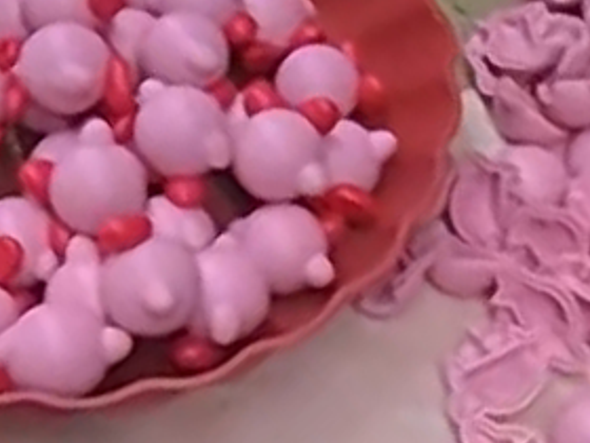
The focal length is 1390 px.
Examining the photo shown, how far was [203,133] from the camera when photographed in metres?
0.437

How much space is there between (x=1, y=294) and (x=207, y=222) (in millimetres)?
68

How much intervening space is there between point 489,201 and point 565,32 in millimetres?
77

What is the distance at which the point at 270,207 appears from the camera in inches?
17.67

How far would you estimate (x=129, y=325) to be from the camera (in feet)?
1.316

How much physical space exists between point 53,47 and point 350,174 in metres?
0.106

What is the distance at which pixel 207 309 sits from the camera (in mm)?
413

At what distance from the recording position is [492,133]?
51.3 cm

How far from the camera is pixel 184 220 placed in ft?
1.437

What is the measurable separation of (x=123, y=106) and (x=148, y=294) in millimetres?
91

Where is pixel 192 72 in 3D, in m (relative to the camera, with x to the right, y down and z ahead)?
(-0.034, -0.049, 0.462)

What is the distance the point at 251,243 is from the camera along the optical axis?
0.443m

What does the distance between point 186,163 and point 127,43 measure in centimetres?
6.4

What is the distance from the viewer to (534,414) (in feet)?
1.428

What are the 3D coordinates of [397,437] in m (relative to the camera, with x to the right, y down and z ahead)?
(0.032, 0.068, 0.438)

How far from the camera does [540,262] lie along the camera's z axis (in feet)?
1.478

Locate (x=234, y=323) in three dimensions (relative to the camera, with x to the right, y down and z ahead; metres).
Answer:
(-0.018, 0.031, 0.418)

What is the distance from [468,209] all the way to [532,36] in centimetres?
7.7
